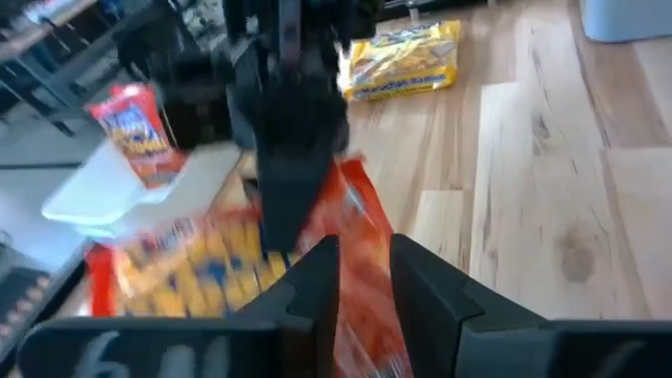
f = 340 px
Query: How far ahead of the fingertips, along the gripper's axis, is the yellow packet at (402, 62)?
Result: around 0.316 m
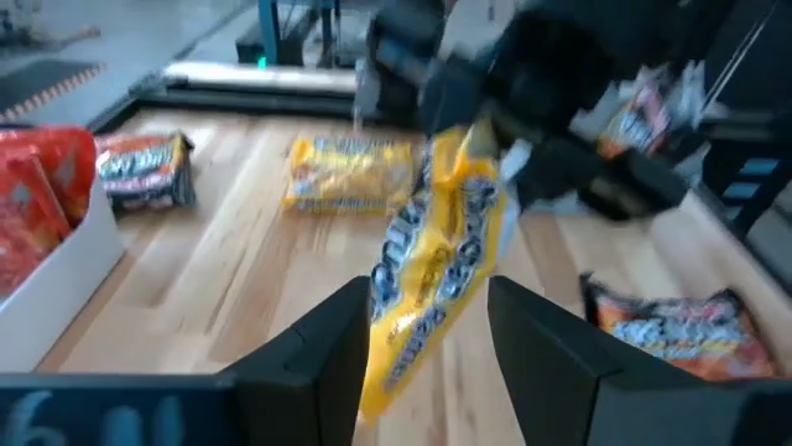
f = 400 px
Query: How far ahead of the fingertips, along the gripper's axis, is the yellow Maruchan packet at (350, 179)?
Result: around 0.308 m
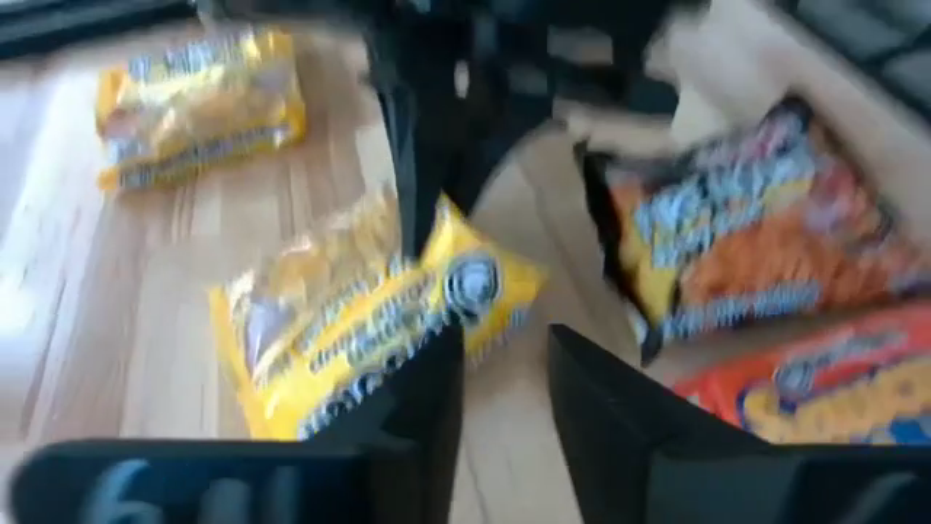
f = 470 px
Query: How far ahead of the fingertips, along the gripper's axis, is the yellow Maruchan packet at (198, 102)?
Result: around 0.215 m
